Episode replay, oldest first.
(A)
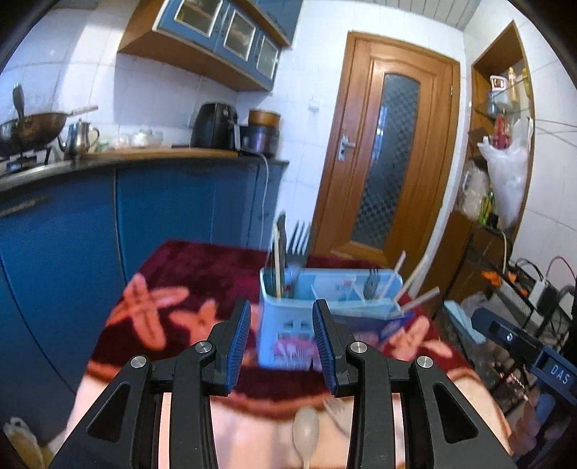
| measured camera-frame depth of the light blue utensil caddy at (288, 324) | 22.0 cm |
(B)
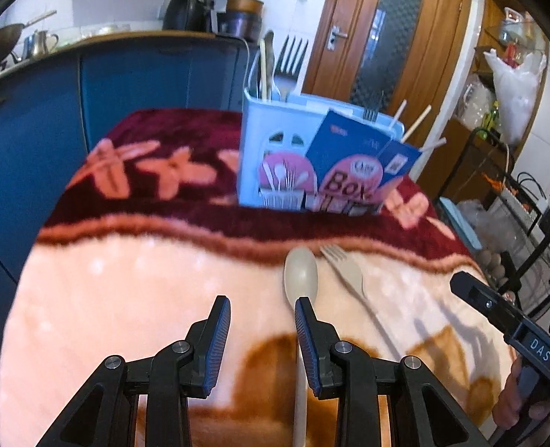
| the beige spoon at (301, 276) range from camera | 17.3 cm |
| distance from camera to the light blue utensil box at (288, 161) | 19.7 cm |
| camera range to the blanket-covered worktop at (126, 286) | 13.8 cm |
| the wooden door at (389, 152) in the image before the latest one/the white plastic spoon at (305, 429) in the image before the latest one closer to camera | The white plastic spoon |
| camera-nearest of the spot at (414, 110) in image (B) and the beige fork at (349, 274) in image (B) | The beige fork at (349, 274) in image (B) |
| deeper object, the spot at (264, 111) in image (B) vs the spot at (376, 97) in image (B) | The spot at (376, 97) in image (B) |
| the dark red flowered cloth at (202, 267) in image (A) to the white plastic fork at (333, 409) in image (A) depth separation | 22.6 cm |
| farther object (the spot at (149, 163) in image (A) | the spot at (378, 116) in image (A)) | The spot at (378, 116) in image (A) |
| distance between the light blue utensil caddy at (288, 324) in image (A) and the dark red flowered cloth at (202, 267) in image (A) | 26.3 cm |
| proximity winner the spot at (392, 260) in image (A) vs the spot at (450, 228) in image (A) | The spot at (450, 228) in image (A) |
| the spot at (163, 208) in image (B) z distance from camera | 20.2 cm |
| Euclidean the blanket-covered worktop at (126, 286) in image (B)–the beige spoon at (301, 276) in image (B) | 13.1 cm |
